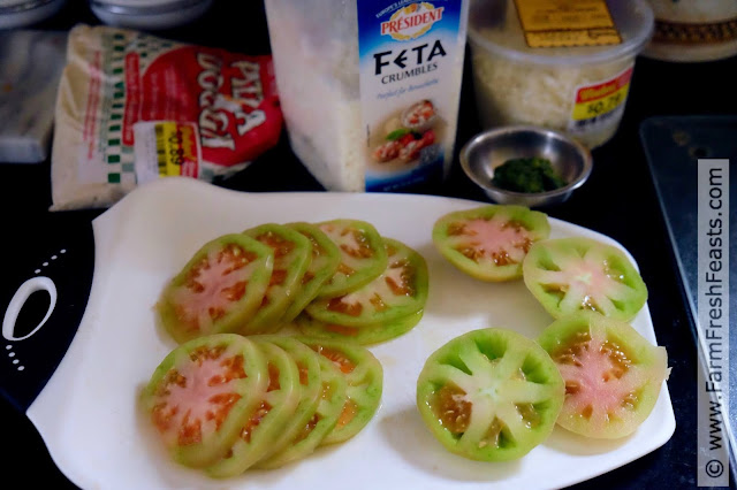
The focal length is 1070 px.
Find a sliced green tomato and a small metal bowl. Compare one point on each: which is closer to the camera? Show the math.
Sliced green tomato: at (489, 395), depth ≈ 52.9 cm
Small metal bowl: at (525, 147), depth ≈ 68.3 cm
Comparison: 52.9 < 68.3
Closer: sliced green tomato
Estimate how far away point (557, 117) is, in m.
0.669
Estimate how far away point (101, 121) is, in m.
0.694
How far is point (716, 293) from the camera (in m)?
0.604
